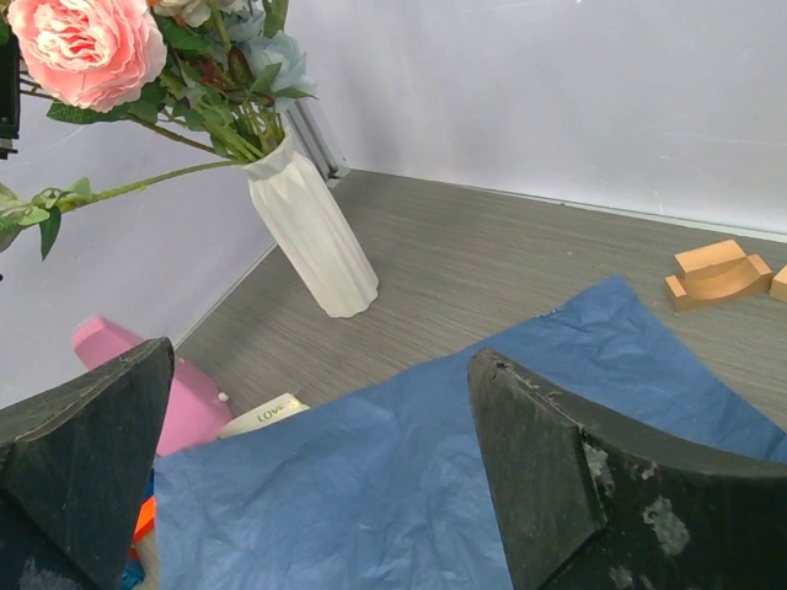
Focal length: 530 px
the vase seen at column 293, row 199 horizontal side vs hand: left
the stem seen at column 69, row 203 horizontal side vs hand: left
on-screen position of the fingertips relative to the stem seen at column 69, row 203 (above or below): below
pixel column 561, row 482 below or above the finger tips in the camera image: below
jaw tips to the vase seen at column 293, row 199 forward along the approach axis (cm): 34.9
